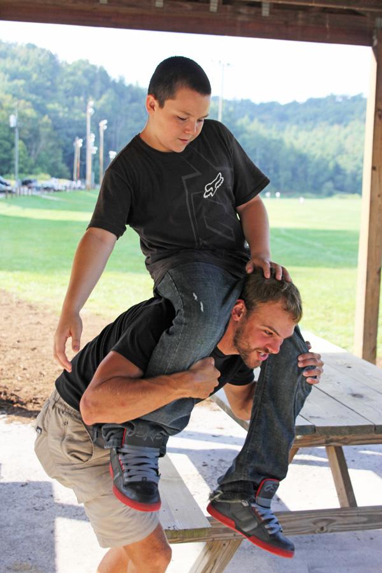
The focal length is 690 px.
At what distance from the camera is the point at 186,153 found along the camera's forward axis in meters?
2.34

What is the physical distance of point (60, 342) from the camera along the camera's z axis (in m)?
2.12

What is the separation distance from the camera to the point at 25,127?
20.7ft

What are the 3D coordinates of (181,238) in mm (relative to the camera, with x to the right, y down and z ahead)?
(-30, -158, 2271)

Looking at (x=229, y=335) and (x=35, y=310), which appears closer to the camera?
(x=229, y=335)

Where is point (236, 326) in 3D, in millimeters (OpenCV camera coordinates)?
(144, 126, 2186)

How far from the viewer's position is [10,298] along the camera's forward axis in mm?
6926

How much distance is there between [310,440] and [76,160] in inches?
166

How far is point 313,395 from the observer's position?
311cm

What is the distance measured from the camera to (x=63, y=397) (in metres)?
2.27

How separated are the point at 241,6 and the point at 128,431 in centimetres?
351

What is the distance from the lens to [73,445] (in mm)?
2227

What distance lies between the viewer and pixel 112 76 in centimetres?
638

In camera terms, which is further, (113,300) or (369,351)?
(113,300)

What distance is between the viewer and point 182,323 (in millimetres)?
2025

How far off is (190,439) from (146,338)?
2.66 metres

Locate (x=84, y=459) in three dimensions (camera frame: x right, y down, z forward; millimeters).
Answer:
(-343, 559, 2236)

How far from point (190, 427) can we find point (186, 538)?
2.56m

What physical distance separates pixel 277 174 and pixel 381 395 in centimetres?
437

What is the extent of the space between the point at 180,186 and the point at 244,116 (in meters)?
4.72

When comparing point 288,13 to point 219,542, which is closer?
point 219,542

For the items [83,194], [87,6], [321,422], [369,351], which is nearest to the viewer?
[321,422]

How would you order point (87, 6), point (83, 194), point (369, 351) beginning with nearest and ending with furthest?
point (87, 6)
point (369, 351)
point (83, 194)
